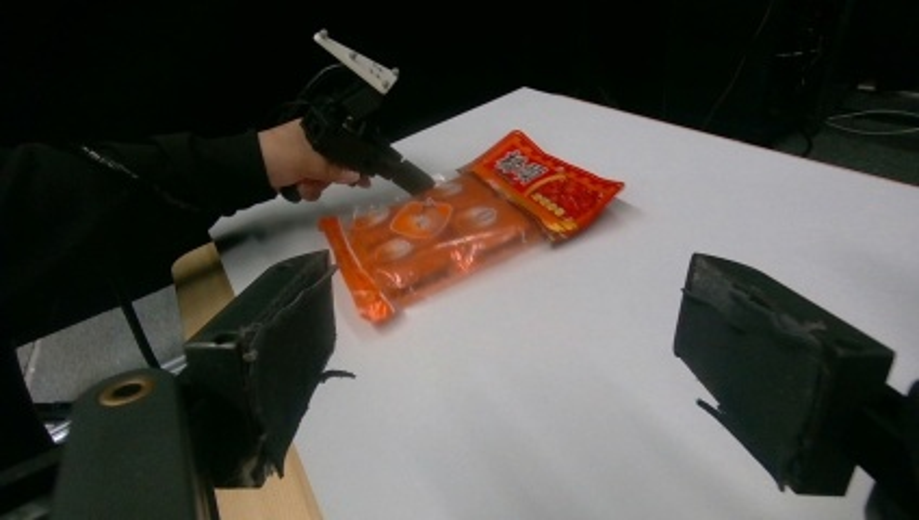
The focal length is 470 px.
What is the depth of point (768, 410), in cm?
7.3
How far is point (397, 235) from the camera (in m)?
0.437
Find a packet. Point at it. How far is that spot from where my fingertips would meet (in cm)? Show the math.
Where the fingertips would meet: at (495, 286), depth ≈ 11.2 cm
Packet: at (519, 200), depth ≈ 44.2 cm
Forward = object depth - fingertip depth = 44.2 - 11.2 = 33.0 cm
Right of the fingertips ≈ 4.8 cm
Down from the fingertips ≈ -6.2 cm
Distance = √(forward² + right² + down²) = √(33.0² + 4.8² + (-6.2)²) = 33.9 cm
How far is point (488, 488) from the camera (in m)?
0.254
